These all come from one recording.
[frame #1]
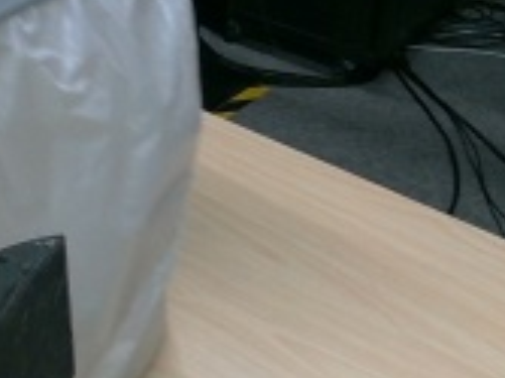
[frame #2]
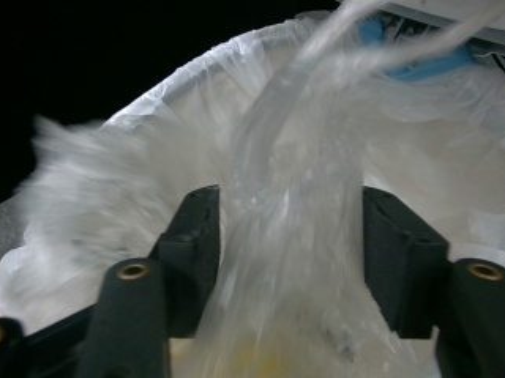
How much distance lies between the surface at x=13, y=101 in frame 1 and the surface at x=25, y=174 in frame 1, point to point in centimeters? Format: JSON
{"value_cm": 2.3}
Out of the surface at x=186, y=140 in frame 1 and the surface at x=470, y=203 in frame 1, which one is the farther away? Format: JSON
{"value": "surface at x=470, y=203 in frame 1"}
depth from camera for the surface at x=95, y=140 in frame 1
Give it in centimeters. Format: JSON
{"value_cm": 21.6}
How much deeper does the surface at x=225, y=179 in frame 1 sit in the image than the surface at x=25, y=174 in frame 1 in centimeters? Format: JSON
{"value_cm": 31.6}
